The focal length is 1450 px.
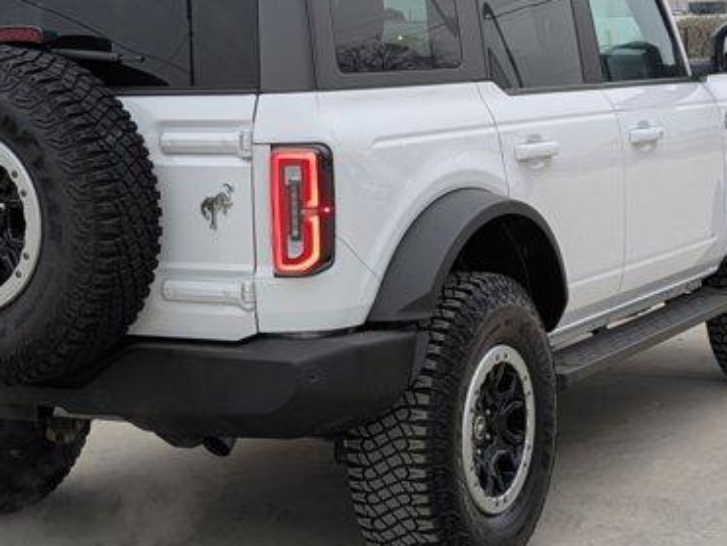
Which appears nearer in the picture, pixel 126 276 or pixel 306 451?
pixel 126 276

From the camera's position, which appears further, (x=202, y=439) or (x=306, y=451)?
(x=306, y=451)

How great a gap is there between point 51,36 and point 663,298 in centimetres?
275

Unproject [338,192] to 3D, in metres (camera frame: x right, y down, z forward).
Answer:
(-0.06, -0.20, 3.61)

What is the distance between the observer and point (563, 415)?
5958 mm

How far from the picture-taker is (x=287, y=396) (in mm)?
3560

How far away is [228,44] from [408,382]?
3.25 feet

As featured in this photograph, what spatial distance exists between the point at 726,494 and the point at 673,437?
2.40 feet

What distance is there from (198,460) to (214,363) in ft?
6.02

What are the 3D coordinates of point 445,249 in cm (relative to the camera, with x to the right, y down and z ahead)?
(22, -6, 382)

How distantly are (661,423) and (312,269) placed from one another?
8.55ft

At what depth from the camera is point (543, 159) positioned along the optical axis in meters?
4.51

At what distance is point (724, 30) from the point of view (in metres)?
6.00

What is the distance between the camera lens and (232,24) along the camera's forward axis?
12.2ft

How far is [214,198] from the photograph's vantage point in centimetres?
365

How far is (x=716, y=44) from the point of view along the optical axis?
6.04m

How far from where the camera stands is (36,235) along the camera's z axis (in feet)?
11.4

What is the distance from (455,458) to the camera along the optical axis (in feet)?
12.7

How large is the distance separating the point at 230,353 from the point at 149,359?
221mm

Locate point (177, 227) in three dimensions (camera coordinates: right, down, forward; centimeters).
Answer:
(-48, -12, 370)
